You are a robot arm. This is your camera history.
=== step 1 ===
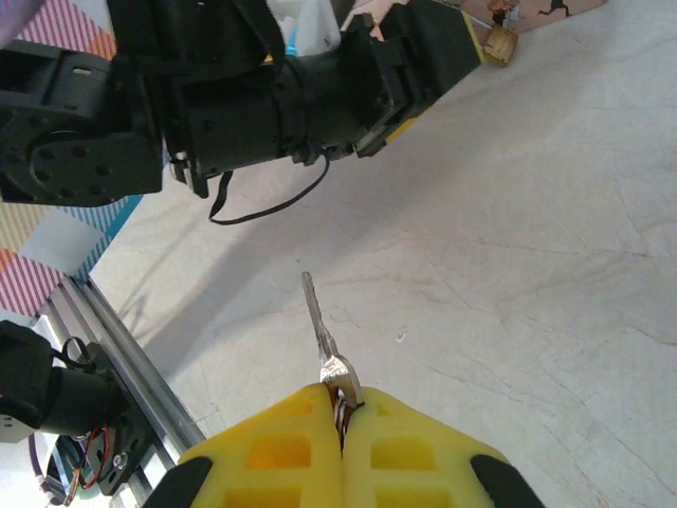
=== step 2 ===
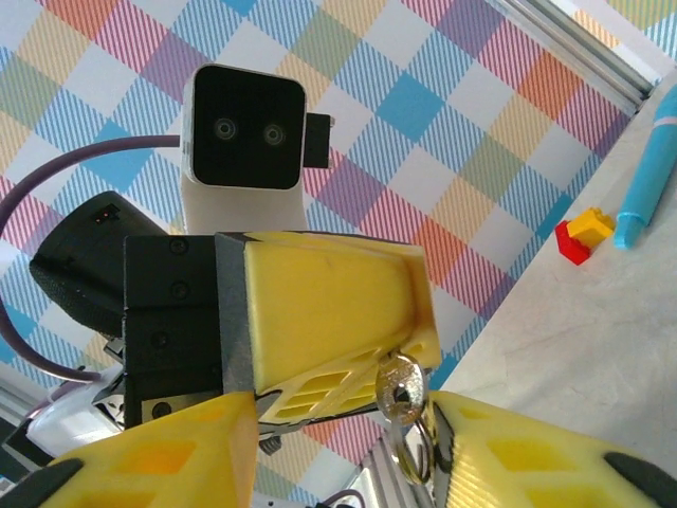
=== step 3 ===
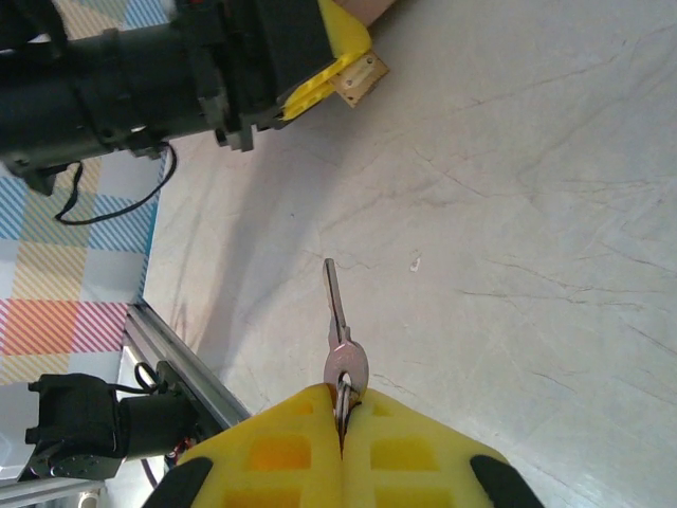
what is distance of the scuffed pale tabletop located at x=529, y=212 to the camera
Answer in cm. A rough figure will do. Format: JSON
{"answer_cm": 19}
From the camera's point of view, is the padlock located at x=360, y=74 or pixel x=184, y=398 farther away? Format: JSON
{"answer": "pixel x=184, y=398"}
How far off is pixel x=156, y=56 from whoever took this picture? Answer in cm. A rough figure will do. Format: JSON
{"answer_cm": 20}
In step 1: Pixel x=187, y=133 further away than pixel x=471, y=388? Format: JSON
{"answer": false}
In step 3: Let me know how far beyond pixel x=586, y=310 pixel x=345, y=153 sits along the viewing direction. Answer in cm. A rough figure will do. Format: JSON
{"answer_cm": 13}
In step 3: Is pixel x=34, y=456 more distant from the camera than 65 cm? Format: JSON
{"answer": false}
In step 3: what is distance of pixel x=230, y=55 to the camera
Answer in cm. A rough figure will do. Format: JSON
{"answer_cm": 21}
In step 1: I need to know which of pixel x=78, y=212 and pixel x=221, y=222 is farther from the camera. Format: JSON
{"answer": "pixel x=78, y=212"}
